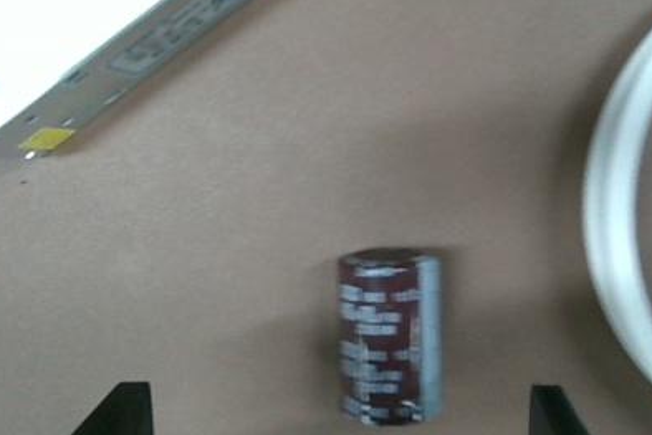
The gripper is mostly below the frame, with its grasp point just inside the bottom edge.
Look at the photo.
Seen from my wrist camera, is the electrolytic capacitor above or below my line, and how far? No need to be exact. Answer: 17 mm up
Is the electrolytic capacitor leftwards compared to the claw? Write 1 for yes and 0 for no. Answer: 0
How much more must the gripper move forward for its fingers to be level with the electrolytic capacitor? No need to be exact. Answer: 15 mm
